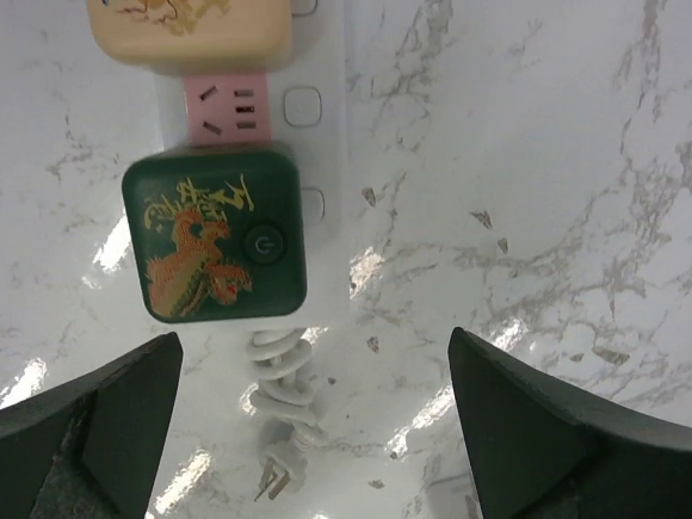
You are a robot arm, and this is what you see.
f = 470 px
**Question:** Do you know how far the fingertips are from the dark green plug at (216, 234)? Tell me briefly.
**Answer:** 47 mm away.

**Question:** Need the left-right offset of the socket at (319, 154) wrt the fingertips. Answer in a sentence.
**Answer:** That's 2 mm to the right.

**Question:** From the fingertips, how far forward (along the gripper axis) is the socket at (319, 154)? Tell me briefly.
**Answer:** 111 mm from the fingertips.

